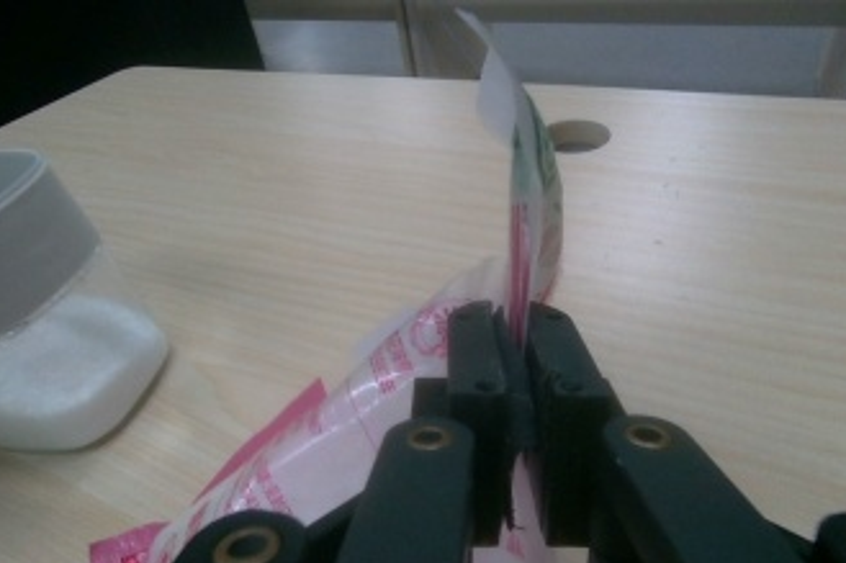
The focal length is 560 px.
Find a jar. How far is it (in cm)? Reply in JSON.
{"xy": [37, 348], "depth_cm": 20.5}
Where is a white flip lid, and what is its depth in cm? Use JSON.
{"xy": [3, 237], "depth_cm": 18.3}
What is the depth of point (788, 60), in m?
1.899
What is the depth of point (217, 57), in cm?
124.5
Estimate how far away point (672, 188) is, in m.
0.323
